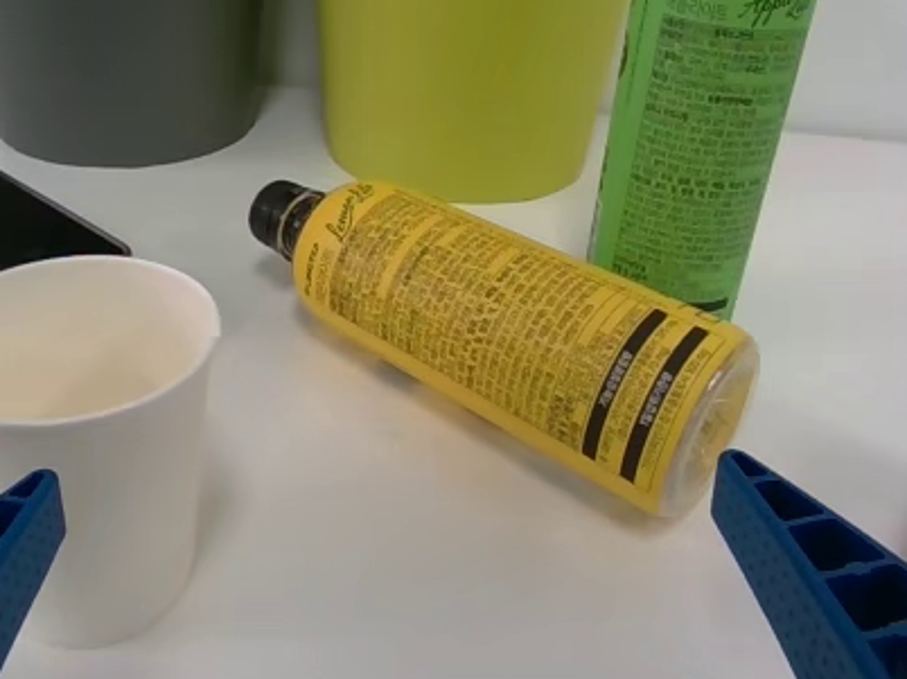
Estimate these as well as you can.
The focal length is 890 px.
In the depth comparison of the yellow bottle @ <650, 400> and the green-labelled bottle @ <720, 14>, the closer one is the yellow bottle.
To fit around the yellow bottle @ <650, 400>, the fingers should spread 6.0cm.
